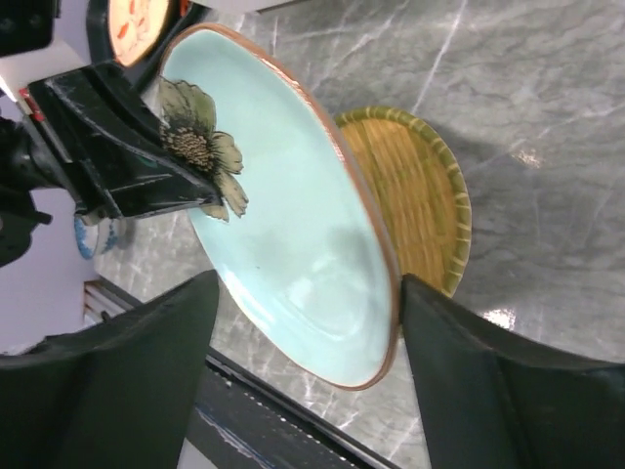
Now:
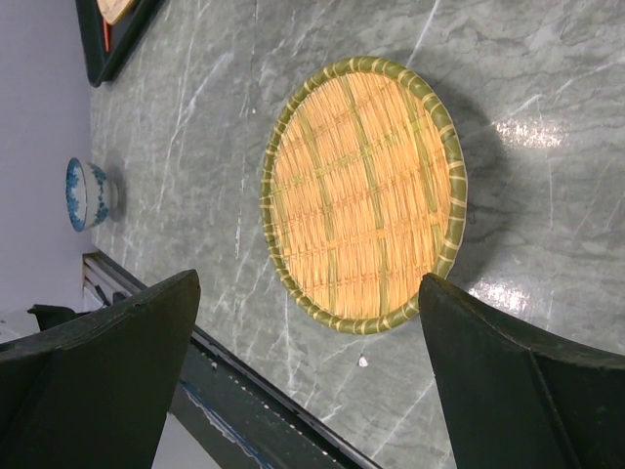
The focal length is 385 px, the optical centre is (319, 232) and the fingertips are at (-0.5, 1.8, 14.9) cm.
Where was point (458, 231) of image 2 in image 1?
[465, 250]
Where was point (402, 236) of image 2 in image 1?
[415, 255]
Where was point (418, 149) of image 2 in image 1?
[427, 183]
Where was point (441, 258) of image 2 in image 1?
[451, 273]
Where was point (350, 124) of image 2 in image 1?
[365, 161]
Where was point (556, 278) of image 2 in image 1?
[545, 288]
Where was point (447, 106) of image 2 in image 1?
[450, 147]
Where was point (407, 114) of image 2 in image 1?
[417, 154]
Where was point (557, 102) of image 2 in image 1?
[538, 145]
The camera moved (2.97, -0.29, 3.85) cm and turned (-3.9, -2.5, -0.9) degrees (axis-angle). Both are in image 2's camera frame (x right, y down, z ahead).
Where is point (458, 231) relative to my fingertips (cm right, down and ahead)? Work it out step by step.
Same point in image 1: (465, 250)
Lens distortion: small
With the camera's turn undone = (465, 250) rotated by (3.9, 2.5, 0.9) degrees = (484, 226)
Disparity in x = 484 - 458 = 26 px
Pixels from centre = 484 - 319 = 165 px
Depth = (focal length * move right - pixels from centre * move ahead) / disparity = (385 * 2.97 - 165 * 3.85) / 26 = (1143.45 - 635.25) / 26 = 508.2 / 26 = 19.5 cm
Right of the camera = (x - centre x) * depth / focal length = (458 - 319) * 19.5 / 385 = 7.0 cm
Down from the camera = (y - centre y) * depth / focal length = (231 - 232) * 19.5 / 385 = -0.1 cm
From the fingertips = (right, down, depth) - fingertips = (7.0, -0.1, 19.5) - (-0.5, 1.8, 14.9) = (7.5, -1.9, 4.6) cm
Between the fingers? no
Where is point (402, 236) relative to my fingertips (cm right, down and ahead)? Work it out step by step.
Same point in image 1: (415, 255)
Lens distortion: small
With the camera's turn undone = (415, 255) rotated by (3.9, 2.5, 0.9) degrees = (433, 231)
Disparity in x = 433 - 402 = 31 px
Pixels from centre = 433 - 319 = 114 px
Depth = (focal length * move right - pixels from centre * move ahead) / disparity = (385 * 2.97 - 114 * 3.85) / 31 = (1143.45 - 438.9) / 31 = 704.55 / 31 = 22.7 cm
Right of the camera = (x - centre x) * depth / focal length = (402 - 319) * 22.7 / 385 = 4.9 cm
Down from the camera = (y - centre y) * depth / focal length = (236 - 232) * 22.7 / 385 = 0.2 cm
From the fingertips = (right, down, depth) - fingertips = (4.9, 0.2, 22.7) - (-0.5, 1.8, 14.9) = (5.4, -1.6, 7.8) cm
Between the fingers? no
